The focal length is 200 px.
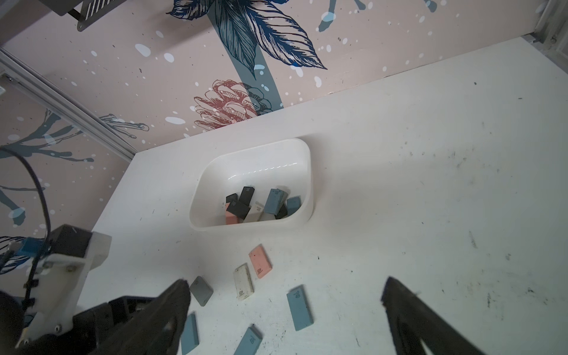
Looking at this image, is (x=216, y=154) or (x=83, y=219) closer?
(x=216, y=154)

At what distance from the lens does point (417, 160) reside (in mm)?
343

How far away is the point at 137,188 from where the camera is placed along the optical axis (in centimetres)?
61.9

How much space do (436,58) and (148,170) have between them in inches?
33.80

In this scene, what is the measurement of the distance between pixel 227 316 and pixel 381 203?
0.994 feet

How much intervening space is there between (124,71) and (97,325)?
24.47 inches

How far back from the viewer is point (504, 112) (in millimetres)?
331

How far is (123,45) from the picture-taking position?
19.82 inches

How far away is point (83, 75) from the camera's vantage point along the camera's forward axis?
0.565 m

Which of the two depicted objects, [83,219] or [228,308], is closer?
[228,308]

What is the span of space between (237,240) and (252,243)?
1.39 inches

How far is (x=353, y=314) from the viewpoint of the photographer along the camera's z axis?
0.872 ft

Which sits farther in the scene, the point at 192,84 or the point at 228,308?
the point at 192,84

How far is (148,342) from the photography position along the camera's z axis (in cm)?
6.8

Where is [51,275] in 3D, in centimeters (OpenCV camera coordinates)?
(-21.1, 8.4, 17.9)

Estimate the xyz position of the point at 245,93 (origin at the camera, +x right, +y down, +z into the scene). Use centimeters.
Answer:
(-11.5, -22.4, 58.1)

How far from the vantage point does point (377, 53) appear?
47.9 cm
